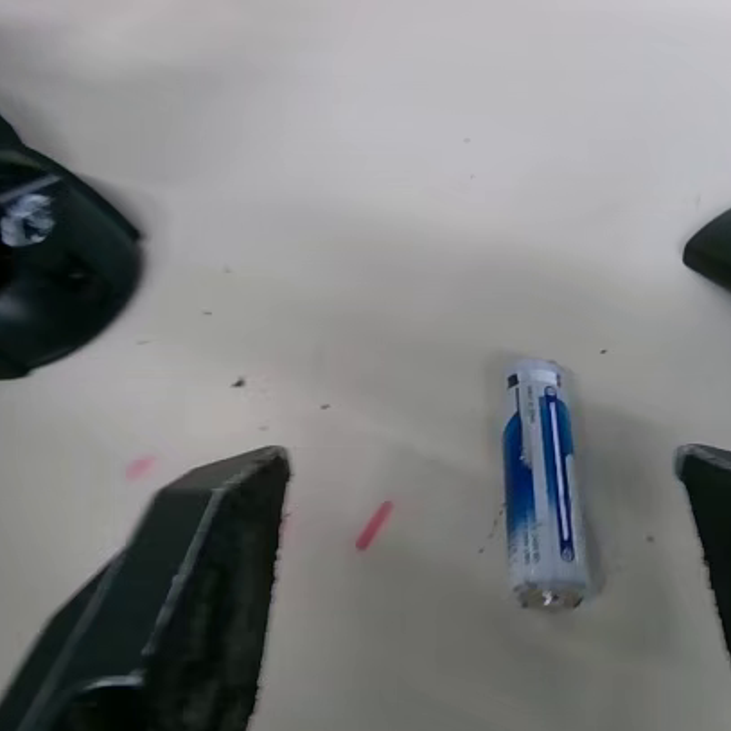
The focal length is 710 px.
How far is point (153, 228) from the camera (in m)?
0.202
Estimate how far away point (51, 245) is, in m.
0.177
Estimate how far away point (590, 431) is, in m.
0.147
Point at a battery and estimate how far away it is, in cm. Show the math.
Pixel: (545, 480)
Edge pixels: (505, 489), (572, 481)
Size in pixels = √((572 - 505)² + (489 - 481)²) = 67 px
True size ≈ 1.3 cm
Depth = focal length · true size / size in pixels = 710 · 1.3 / 67 = 13.8 cm
